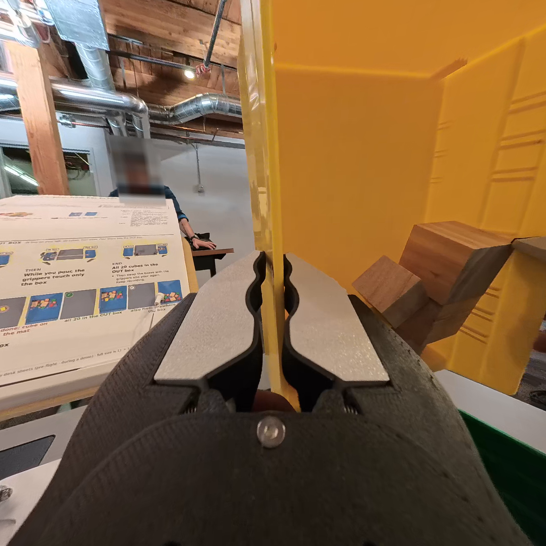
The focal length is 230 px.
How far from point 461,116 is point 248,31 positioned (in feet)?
0.610

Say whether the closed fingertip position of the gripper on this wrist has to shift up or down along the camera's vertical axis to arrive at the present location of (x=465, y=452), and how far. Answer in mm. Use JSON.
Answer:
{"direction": "down", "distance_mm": 49}

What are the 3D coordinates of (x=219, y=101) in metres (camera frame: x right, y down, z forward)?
(-0.662, -2.122, 2.828)

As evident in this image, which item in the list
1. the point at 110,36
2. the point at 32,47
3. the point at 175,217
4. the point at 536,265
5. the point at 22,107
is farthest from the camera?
the point at 110,36

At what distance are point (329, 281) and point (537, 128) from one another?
190 millimetres

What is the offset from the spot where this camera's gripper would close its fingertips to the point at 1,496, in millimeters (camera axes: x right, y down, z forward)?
(-306, 262, 115)

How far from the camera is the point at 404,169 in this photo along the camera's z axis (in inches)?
8.05

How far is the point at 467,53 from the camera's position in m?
0.171

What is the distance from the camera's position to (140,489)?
4.1cm

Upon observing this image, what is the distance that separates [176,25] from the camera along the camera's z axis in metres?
2.343

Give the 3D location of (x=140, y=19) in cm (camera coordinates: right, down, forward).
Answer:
(-127.5, -243.9, 220.1)

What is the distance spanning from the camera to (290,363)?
71 mm

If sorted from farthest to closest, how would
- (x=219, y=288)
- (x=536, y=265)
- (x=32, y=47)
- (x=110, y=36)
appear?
(x=110, y=36) > (x=32, y=47) > (x=536, y=265) > (x=219, y=288)

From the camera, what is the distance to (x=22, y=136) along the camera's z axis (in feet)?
9.257

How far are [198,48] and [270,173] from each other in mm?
3440

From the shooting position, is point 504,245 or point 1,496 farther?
point 1,496

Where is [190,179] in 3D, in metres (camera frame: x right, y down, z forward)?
(-1.525, -1.736, 4.258)

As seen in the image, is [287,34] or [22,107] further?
[22,107]

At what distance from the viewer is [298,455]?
0.045 metres

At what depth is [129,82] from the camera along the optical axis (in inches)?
119.17

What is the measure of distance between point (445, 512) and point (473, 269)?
167mm

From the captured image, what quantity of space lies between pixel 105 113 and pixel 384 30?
3.404m

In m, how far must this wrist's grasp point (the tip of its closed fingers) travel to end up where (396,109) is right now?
0.167

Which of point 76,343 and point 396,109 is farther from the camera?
point 76,343

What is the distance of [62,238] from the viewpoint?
0.323 meters

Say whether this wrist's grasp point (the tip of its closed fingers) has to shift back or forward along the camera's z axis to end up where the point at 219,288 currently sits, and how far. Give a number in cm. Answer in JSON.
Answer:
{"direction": "back", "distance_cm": 4.6}

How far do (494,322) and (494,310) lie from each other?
0.034 ft
